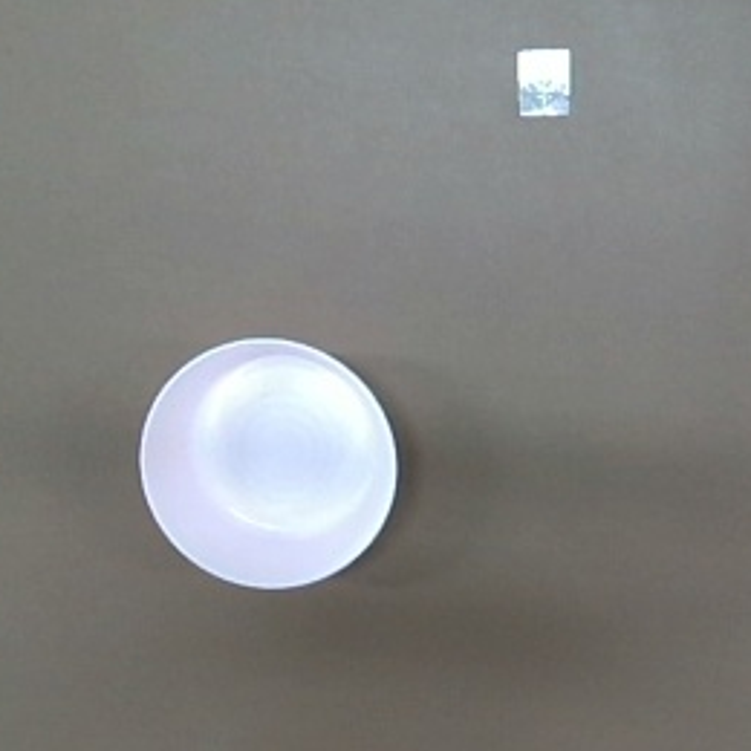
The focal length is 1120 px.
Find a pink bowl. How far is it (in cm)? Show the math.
Pixel: (270, 463)
Endpoints: (140, 465), (400, 465)
Span in the image = 400 - 140 = 260 px
Physical span: about 12.7 cm
Distance = focal length * physical span / span in the image = 1120 * 12.7 / 260 = 54.7 cm
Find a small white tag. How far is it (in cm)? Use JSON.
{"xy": [541, 85], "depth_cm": 53.3}
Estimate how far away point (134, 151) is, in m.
0.541
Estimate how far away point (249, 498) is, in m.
0.575
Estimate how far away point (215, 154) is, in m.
0.541
